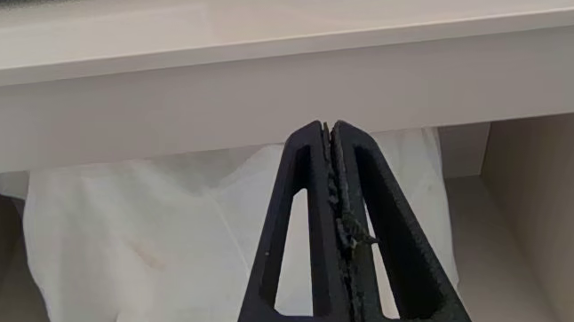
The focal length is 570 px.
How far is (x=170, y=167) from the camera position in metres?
0.627

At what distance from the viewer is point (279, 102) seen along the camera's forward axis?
0.465 metres

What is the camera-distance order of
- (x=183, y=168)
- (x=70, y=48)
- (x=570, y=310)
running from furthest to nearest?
(x=570, y=310) > (x=183, y=168) > (x=70, y=48)

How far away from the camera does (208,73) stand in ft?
1.442

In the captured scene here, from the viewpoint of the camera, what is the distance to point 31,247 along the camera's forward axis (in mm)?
671

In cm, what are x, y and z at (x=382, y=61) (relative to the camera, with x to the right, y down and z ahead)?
(7.3, -7.7, 44.7)

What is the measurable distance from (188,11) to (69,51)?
0.098m

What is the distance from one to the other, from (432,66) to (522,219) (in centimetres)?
49.5

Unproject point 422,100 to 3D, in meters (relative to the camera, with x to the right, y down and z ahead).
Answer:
(0.112, -0.050, 0.478)

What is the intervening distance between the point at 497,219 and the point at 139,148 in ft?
2.103

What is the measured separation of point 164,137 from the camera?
0.480m

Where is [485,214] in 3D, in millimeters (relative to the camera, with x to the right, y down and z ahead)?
(321, 86, 933)

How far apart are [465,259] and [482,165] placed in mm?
204

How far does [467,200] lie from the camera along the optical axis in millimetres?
952

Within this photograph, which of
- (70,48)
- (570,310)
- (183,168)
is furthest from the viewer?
(570,310)

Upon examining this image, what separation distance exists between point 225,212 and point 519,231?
1.557 feet

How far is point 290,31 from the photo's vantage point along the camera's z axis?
43.2 cm

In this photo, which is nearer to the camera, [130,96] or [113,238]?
[130,96]

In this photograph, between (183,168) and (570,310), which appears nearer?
(183,168)

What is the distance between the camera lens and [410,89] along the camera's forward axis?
1.534ft

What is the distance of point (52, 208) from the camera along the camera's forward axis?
2.108 ft

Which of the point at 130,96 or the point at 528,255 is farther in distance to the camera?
the point at 528,255

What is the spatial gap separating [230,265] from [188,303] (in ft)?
0.261
